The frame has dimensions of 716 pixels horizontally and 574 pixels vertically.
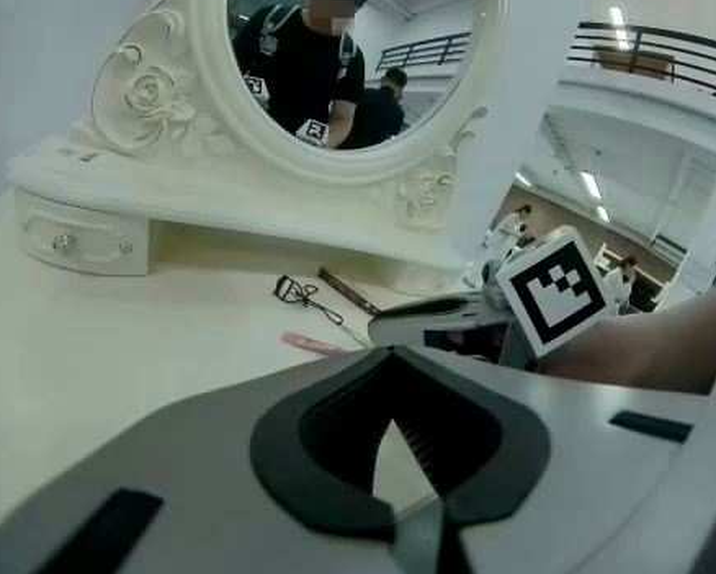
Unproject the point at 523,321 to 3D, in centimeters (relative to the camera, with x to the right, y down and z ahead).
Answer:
(10.7, 2.7, 14.4)

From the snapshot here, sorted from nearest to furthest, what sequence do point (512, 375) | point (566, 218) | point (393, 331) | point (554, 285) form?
point (512, 375), point (554, 285), point (393, 331), point (566, 218)

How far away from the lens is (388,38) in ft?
11.877

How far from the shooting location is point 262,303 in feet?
1.032

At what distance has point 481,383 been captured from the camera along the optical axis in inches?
3.04

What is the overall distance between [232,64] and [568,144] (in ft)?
14.584

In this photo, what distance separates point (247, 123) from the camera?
27.9 cm

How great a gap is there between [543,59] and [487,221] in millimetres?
530

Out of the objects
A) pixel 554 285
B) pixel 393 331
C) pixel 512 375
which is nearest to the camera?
pixel 512 375

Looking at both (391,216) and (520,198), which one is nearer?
(391,216)

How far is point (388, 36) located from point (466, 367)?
6407 millimetres

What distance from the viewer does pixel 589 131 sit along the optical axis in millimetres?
1887

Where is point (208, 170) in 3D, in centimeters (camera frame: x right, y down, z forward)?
(-22.2, -15.8, 30.8)

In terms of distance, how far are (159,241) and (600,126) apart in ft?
11.697

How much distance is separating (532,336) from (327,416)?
13.8cm

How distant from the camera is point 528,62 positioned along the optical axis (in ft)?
1.229

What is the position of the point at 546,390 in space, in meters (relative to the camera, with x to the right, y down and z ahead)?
(0.059, 0.036, 0.067)

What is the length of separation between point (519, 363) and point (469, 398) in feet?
0.385

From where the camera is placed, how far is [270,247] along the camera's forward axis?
0.406 m

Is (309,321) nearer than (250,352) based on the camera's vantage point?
No

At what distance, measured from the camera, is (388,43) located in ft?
12.136

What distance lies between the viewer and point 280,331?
0.958ft
